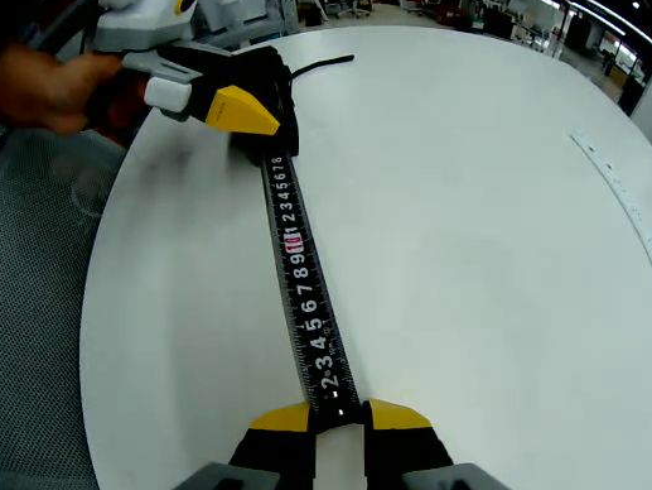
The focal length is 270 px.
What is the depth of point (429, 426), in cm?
8.2
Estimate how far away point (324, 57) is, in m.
0.29
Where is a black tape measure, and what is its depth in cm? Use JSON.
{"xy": [327, 378], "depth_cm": 11.3}
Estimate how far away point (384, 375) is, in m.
0.13
